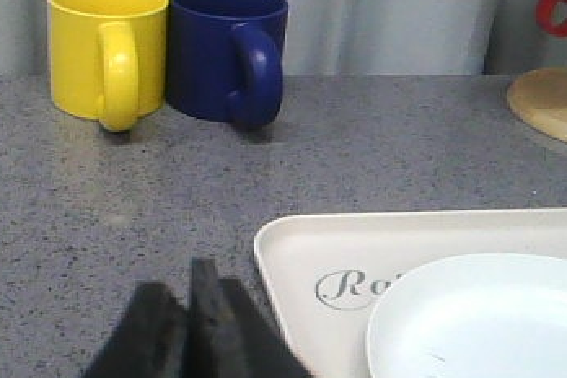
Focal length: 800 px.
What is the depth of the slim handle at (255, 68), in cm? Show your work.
True span ≈ 7.0 cm
Endpoints: (255, 26), (255, 127)
Apparent span = 127 - 26 = 101 px
Depth = focal length · true span / apparent span = 800 · 7.0 / 101 = 55.4 cm
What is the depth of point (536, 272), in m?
0.407
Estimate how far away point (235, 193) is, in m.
0.499
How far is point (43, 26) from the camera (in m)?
0.664
